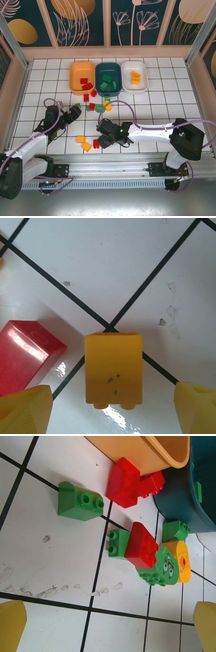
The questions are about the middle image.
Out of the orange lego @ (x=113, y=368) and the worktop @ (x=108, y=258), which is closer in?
The orange lego is closer.
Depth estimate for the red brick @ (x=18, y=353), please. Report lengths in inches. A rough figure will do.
The red brick @ (x=18, y=353) sits about 4 in away.
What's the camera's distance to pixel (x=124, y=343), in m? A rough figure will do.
Approximately 0.10 m.
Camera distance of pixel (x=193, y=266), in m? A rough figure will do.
Estimated at 0.12 m.
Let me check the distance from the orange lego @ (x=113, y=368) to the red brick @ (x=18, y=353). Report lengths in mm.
About 54 mm apart.
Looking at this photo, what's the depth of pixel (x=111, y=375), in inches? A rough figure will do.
It's 4 in away.
